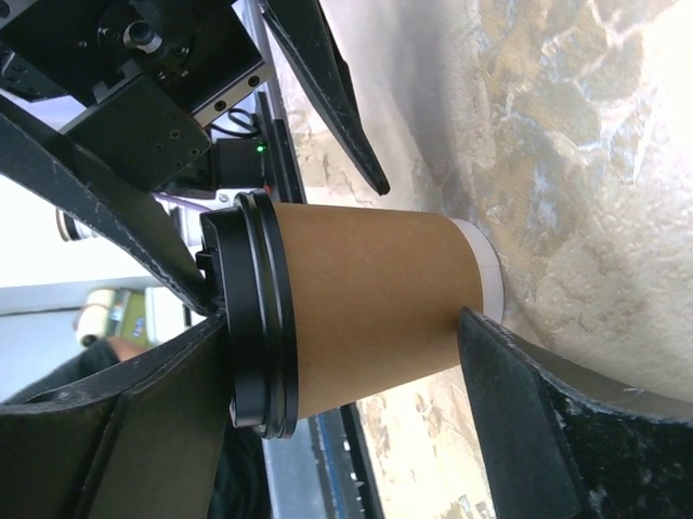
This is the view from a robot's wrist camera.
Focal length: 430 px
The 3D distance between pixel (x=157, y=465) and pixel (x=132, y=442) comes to 0.5 inches.
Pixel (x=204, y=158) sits 19.2 inches from the camera.
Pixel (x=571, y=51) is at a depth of 4.9 inches.
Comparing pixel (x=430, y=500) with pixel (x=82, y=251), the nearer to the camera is pixel (x=430, y=500).
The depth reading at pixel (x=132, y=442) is 2.9 inches.
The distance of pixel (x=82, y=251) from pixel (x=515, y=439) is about 114.0 inches.
